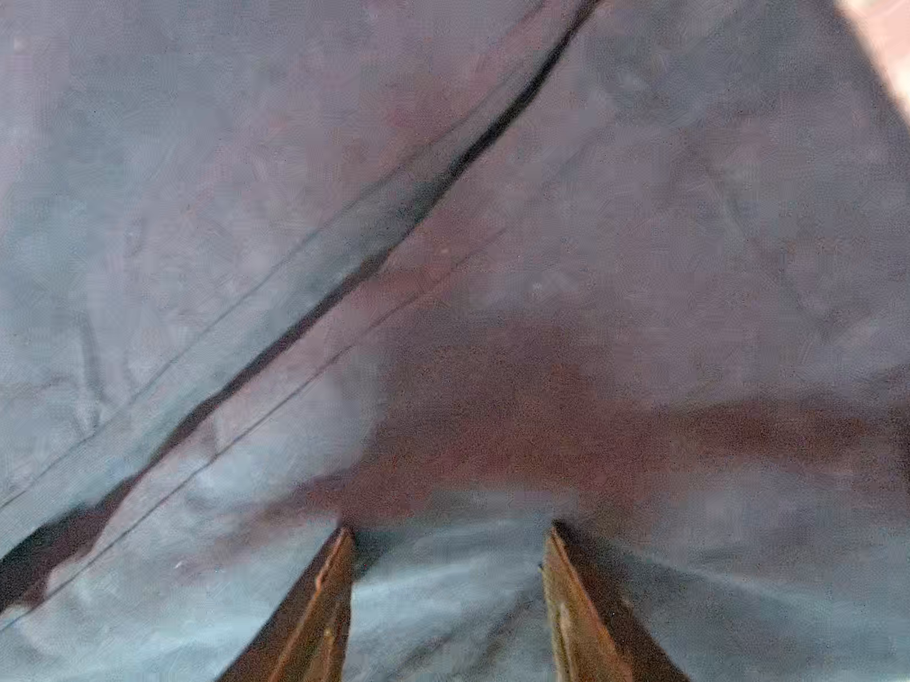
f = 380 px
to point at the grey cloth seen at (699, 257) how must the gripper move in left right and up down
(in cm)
right: 5.6 cm and up: 6.4 cm
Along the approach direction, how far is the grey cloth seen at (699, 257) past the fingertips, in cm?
2.2 cm
